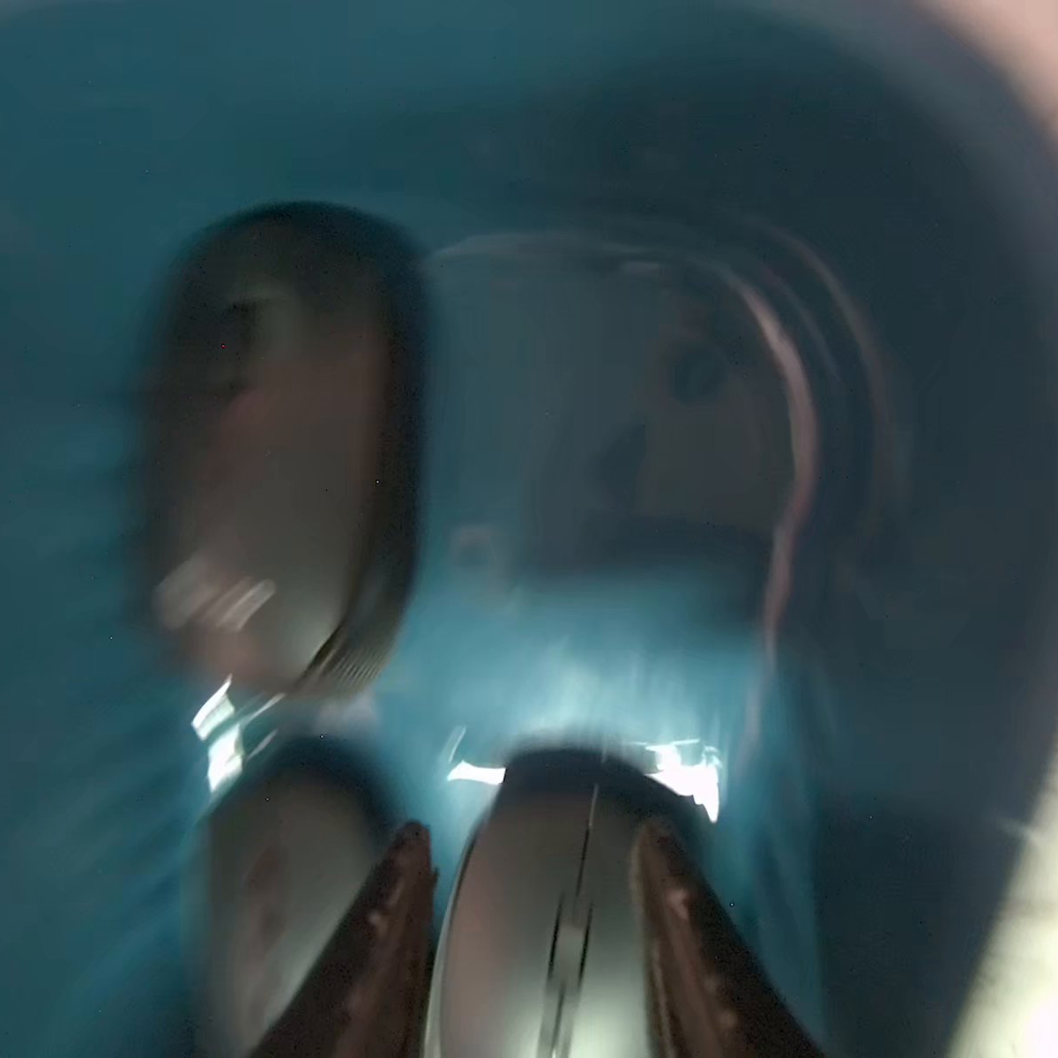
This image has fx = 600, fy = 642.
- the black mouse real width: 5.6 cm
